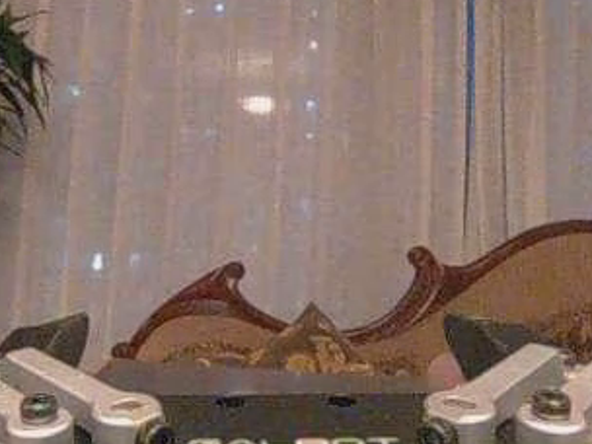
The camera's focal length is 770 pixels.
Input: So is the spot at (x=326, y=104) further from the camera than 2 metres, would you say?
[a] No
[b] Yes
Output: b
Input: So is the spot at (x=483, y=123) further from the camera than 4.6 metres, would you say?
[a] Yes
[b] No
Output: b
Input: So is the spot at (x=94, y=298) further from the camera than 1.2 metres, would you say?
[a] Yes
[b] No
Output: a
